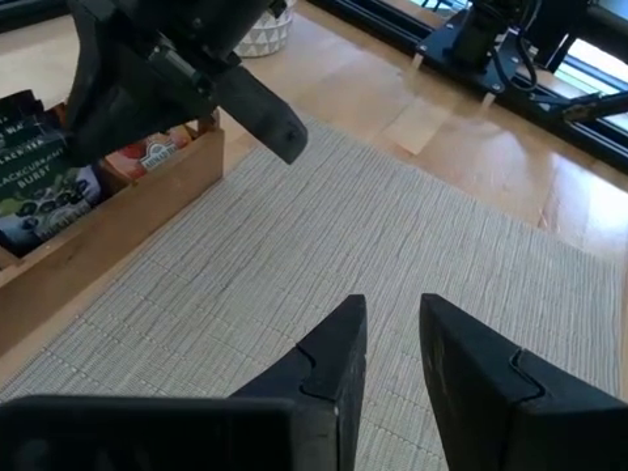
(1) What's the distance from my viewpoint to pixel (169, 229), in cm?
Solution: 32
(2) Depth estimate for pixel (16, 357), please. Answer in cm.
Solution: 24
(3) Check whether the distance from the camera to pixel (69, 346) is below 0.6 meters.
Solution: Yep.
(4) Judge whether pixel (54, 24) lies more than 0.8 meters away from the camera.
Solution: Nope.
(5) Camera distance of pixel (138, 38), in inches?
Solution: 8
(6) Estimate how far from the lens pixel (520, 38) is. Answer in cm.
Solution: 53
